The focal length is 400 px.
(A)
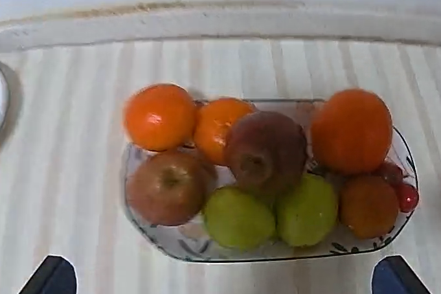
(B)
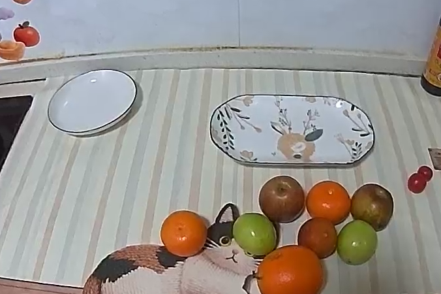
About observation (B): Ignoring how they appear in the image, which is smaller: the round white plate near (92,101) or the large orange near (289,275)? large orange
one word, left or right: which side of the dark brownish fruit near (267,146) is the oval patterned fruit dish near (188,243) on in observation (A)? left
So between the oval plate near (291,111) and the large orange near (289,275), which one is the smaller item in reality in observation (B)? large orange
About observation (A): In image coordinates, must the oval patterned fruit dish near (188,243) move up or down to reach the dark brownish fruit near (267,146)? up
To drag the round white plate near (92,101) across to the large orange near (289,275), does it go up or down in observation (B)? down
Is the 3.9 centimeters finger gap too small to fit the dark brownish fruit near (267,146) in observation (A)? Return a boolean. True
